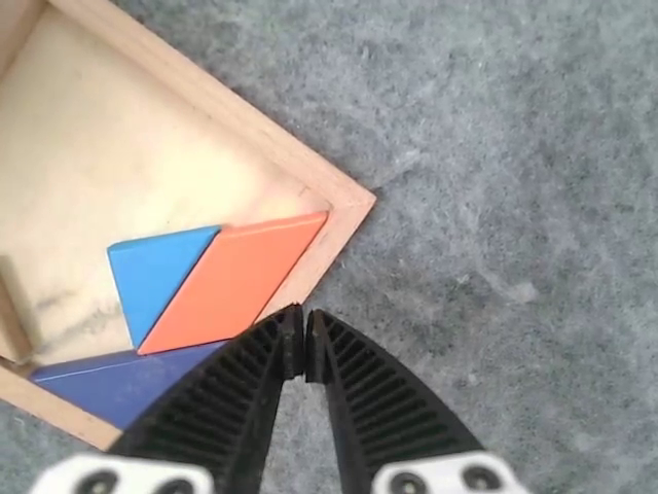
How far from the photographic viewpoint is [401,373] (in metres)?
0.10

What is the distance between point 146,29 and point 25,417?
5.29 inches

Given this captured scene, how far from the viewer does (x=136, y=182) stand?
14.7 centimetres

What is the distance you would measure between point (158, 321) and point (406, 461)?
0.10m

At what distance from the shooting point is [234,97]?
0.14m

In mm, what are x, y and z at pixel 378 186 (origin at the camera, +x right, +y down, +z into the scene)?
(14, -21, 158)

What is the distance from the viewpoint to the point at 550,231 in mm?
168

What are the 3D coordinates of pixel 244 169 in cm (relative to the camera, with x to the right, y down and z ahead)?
(-3.1, -2.5, 15.0)

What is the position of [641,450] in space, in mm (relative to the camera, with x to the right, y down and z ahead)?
(125, 84, 191)

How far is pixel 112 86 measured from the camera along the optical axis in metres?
0.14

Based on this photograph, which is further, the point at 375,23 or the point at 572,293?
the point at 572,293

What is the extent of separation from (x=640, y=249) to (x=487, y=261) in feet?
0.20

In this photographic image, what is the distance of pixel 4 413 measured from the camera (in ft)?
0.52

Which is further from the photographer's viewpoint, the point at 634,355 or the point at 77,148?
the point at 634,355

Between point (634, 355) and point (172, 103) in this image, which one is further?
point (634, 355)

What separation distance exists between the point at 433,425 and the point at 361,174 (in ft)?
0.30

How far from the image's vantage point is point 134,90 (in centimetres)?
14.2

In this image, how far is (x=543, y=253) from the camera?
170 mm

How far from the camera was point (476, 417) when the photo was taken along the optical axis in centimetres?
17.9

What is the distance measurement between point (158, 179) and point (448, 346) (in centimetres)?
11.6

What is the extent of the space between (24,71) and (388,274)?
12.9cm
